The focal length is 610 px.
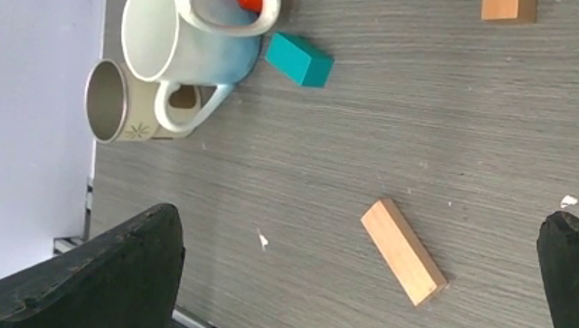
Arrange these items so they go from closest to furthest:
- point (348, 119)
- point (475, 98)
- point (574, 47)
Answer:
1. point (574, 47)
2. point (475, 98)
3. point (348, 119)

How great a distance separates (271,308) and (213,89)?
8.17 inches

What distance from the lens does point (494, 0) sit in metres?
0.349

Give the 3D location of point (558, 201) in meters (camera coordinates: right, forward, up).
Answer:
(0.160, 0.347, -0.022)

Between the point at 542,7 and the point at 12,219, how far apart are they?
703 mm

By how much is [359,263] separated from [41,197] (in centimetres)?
52.7

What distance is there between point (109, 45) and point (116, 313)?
684mm

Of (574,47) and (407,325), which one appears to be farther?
(407,325)

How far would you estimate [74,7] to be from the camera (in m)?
0.813

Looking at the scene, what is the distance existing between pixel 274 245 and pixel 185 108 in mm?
150

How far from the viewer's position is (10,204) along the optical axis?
81.4 centimetres

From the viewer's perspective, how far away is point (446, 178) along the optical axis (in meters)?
0.405

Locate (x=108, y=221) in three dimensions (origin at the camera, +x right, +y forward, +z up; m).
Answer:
(-0.210, 0.756, -0.067)

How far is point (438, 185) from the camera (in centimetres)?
41.0

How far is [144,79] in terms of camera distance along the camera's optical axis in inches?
20.34

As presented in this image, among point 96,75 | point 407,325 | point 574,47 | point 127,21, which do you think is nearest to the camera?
point 574,47

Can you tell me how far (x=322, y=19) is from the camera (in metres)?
0.488

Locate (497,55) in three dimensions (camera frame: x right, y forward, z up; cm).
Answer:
(13.3, 37.3, 6.9)

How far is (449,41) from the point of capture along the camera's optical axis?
0.400 m

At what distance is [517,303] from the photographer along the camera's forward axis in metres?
0.368

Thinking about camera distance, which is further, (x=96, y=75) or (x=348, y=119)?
(x=96, y=75)

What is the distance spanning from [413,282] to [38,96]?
583 mm

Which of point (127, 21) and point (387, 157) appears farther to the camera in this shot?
point (127, 21)
